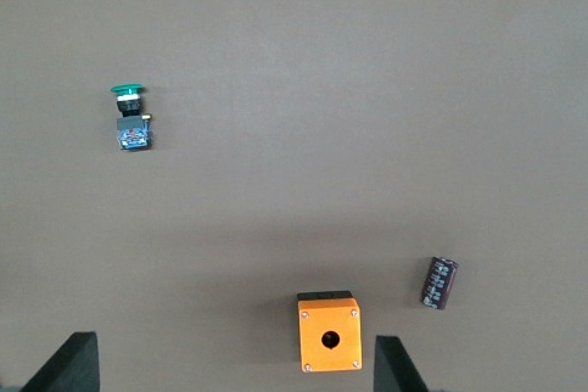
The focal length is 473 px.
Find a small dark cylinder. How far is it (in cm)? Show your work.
Position in the image: (439, 282)
Edge pixels: (432, 306), (446, 258)
Size in the image = √((446 − 432)² + (306 − 258)²) = 50 px
True size ≈ 6.3 cm
Distance from the camera = focal length × true size / size in the image = 473 × 6.3 / 50 = 59.6 cm
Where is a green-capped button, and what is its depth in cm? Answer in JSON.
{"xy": [129, 117], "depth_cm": 57.6}
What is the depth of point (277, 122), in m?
0.602
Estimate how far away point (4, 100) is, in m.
0.603
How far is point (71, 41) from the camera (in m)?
0.596
